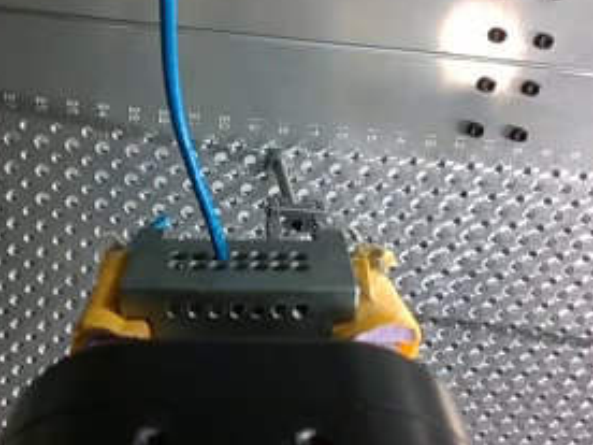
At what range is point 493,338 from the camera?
510 mm

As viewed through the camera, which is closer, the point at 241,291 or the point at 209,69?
the point at 241,291

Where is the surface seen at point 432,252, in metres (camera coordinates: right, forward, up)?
(0.098, 0.477, -0.022)

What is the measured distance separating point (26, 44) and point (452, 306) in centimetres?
35.0

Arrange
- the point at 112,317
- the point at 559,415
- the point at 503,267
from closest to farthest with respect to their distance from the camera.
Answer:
the point at 112,317, the point at 503,267, the point at 559,415

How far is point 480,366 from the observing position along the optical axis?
516 millimetres

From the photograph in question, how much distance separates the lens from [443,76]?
431mm

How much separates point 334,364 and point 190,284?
0.040 m

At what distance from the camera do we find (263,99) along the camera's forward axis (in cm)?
42.4

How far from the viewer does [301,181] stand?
44.7 cm

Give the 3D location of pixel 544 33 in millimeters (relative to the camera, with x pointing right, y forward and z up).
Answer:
(156, 427, 119)

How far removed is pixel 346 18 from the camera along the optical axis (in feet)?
1.349

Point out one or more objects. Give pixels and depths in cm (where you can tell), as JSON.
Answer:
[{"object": "blue cable", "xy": [185, 138]}, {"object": "grey connector", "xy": [235, 310], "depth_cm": 11.7}]

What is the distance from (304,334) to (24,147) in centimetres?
35.6

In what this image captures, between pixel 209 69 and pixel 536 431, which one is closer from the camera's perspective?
pixel 209 69

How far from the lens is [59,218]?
0.437m

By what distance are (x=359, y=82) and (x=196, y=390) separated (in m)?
0.369

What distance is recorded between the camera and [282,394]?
0.080 metres
